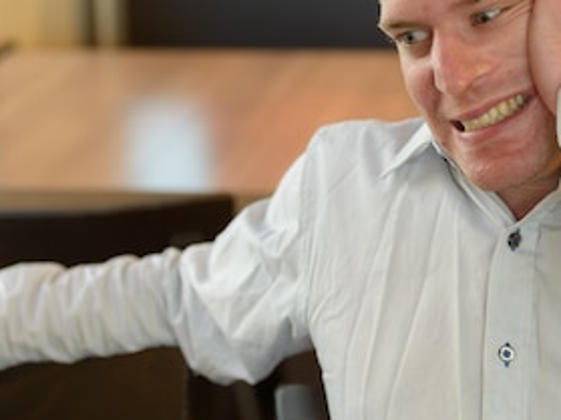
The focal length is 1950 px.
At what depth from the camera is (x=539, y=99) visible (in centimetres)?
147

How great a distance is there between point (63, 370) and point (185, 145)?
1022mm

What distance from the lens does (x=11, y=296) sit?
5.46 ft

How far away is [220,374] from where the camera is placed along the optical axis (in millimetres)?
1710

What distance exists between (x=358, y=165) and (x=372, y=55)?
147 cm

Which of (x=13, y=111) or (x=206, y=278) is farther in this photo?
(x=13, y=111)

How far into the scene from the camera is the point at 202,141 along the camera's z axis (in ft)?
8.67

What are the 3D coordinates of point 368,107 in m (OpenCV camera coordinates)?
(0.13, -0.15, 2.76)

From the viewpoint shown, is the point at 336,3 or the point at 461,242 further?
the point at 336,3

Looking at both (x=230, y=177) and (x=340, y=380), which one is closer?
(x=340, y=380)

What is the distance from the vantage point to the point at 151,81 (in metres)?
3.02

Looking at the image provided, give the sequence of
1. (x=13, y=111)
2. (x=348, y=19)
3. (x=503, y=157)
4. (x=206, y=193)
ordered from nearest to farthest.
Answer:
(x=503, y=157)
(x=206, y=193)
(x=13, y=111)
(x=348, y=19)

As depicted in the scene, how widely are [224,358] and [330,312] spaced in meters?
0.13

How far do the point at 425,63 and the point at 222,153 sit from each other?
109cm

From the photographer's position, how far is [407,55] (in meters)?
1.53

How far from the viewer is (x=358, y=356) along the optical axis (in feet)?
5.20

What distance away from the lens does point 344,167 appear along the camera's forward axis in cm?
166

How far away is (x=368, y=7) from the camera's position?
3947mm

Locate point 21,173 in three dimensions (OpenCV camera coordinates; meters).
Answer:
(-0.34, -0.05, 2.53)

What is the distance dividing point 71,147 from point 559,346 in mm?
1277

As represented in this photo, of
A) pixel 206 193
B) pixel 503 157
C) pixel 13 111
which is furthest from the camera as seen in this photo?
pixel 13 111

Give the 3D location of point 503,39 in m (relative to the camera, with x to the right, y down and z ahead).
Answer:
(0.17, -0.13, 1.47)

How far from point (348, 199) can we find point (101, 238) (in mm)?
484
